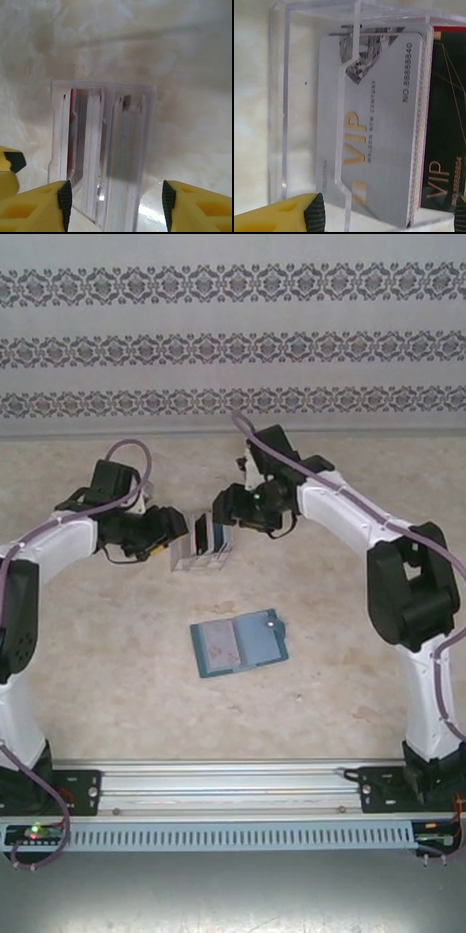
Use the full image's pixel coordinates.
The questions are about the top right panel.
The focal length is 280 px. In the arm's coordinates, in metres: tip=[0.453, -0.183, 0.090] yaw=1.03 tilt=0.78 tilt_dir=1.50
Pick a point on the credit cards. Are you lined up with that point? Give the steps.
Credit cards: at (378, 133)
Spot straight below the gripper: (299, 157)
Offset right in the picture ≈ 0.020 m
Offset up in the picture ≈ 0.017 m
Picture right, in the arm's axes = (cos(yaw), sin(yaw)) = (cos(1.03), sin(1.03)) = (0.515, 0.857)
Picture up, in the arm's axes = (-sin(yaw), cos(yaw)) = (-0.857, 0.515)
Move = offset right × picture right + offset up × picture up = 0.020 × (0.515, 0.857) + 0.017 × (-0.857, 0.515) = (-0.004, 0.026) m
New position = tip + move = (0.453, -0.183) + (-0.004, 0.026) = (0.449, -0.157) m
Length of the move = √((-0.004)² + 0.026²) = 0.026 m
Lined up (within 0.02 m)? 0.026 ≥ 0.02, so no
